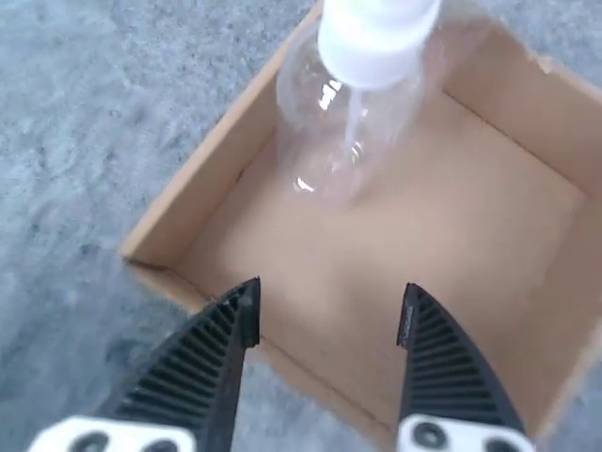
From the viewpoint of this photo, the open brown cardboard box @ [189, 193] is 0.167 meters away.
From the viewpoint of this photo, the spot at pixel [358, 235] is 0.217 meters away.
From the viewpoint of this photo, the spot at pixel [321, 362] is 0.200 meters away.
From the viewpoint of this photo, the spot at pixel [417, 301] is 0.123 meters away.
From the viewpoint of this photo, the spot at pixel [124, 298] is 0.197 meters away.
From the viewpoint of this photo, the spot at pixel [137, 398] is 0.086 meters away.
